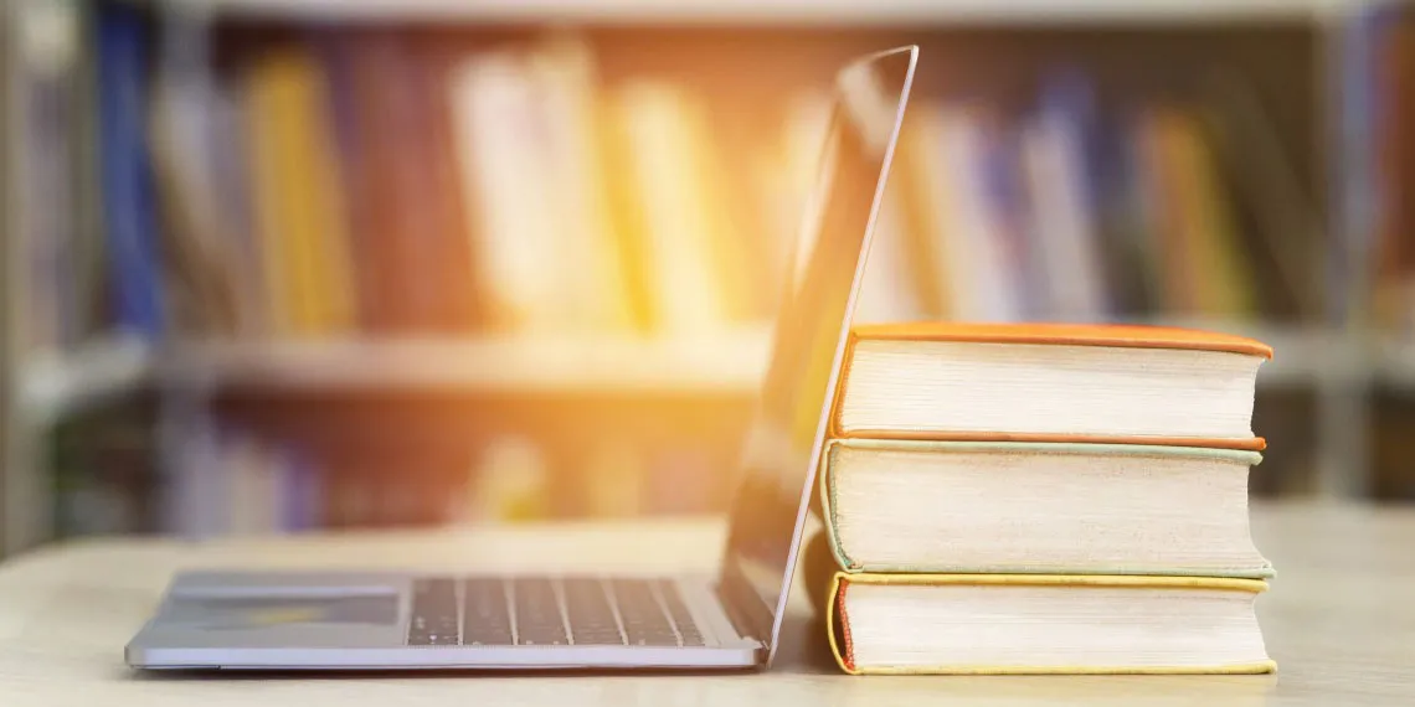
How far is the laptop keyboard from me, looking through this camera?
78.2 centimeters
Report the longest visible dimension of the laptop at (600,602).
34.3 centimeters
